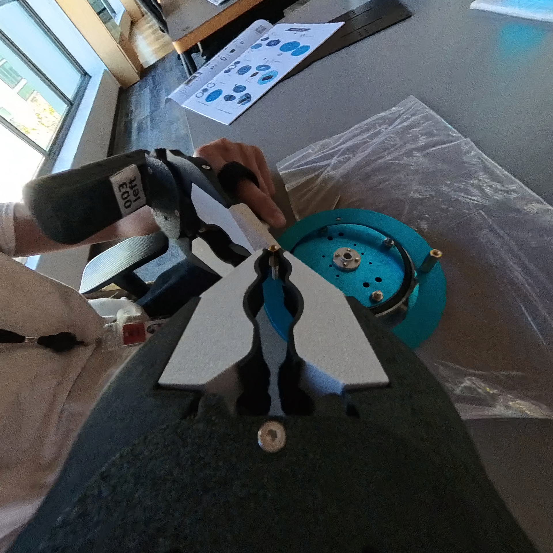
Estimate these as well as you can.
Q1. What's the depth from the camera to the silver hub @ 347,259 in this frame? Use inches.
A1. 6.3 in or so.

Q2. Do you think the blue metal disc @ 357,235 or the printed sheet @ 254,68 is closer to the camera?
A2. That's the blue metal disc.

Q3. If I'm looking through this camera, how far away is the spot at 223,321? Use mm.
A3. About 84 mm.

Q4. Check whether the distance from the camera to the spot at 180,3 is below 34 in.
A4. nope

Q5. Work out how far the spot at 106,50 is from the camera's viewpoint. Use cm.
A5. 324.0 cm or so.

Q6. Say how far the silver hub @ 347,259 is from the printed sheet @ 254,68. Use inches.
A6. roughly 20.2 in

